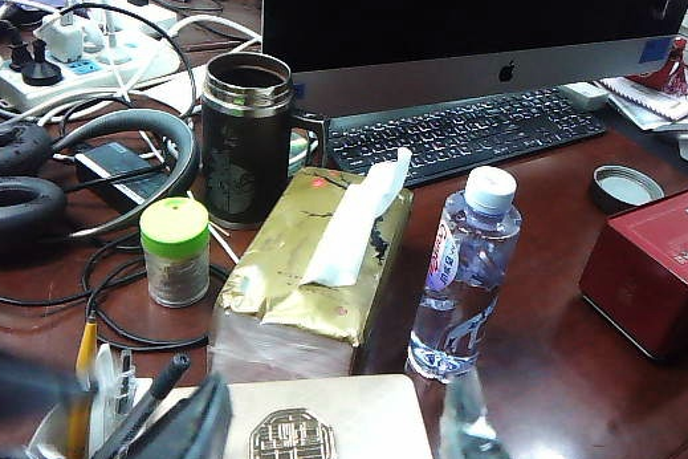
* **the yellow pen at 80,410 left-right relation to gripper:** left
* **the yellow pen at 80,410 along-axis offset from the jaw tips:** 0.131 m
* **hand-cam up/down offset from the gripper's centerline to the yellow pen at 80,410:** down: 0.192 m
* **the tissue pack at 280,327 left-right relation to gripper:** left
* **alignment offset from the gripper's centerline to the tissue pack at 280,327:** left: 0.068 m, then down: 0.223 m
